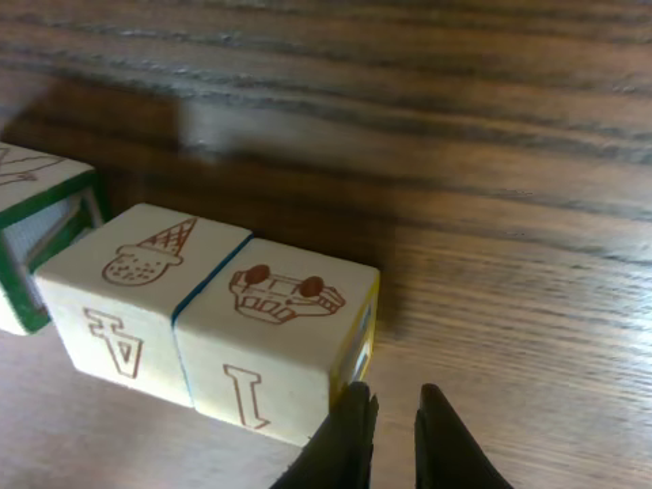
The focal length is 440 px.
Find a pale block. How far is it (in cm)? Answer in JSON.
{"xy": [118, 283], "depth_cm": 8.4}
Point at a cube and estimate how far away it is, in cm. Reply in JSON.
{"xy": [31, 192], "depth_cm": 9.1}
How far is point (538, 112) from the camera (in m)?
0.07
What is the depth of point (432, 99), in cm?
7.6
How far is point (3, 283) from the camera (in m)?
0.09
